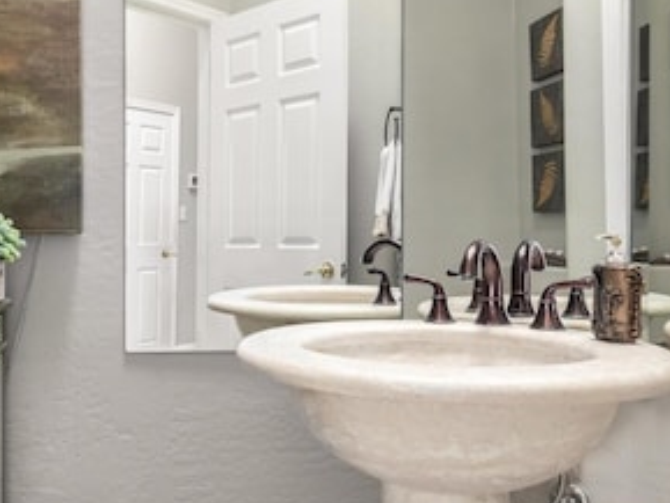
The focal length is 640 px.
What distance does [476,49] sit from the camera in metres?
1.46

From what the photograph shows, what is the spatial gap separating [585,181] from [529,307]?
0.28 metres

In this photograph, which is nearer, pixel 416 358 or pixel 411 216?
pixel 416 358

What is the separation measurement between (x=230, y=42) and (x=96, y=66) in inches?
12.0

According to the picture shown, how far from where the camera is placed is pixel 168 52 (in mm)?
1382

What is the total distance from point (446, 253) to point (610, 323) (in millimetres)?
369

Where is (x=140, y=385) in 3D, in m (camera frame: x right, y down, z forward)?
(-0.45, 0.31, 1.39)

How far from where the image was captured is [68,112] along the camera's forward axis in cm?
132

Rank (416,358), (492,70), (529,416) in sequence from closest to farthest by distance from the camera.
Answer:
(529,416) < (416,358) < (492,70)

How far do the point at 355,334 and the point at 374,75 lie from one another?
621mm

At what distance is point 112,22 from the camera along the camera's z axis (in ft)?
4.44

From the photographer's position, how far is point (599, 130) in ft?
4.47

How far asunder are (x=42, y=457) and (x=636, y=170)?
134cm

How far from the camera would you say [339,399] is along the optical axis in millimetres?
901

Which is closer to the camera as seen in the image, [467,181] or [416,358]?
[416,358]

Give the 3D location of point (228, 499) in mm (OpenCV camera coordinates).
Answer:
(-254, 569, 1445)

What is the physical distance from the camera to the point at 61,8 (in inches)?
51.5

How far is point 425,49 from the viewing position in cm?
147

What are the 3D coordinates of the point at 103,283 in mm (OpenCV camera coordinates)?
(-525, 73, 1360)

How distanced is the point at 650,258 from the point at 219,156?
2.81ft

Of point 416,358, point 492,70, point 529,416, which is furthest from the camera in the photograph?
point 492,70

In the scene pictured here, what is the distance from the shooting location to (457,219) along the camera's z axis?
1464mm

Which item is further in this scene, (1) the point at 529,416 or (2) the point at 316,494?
(2) the point at 316,494
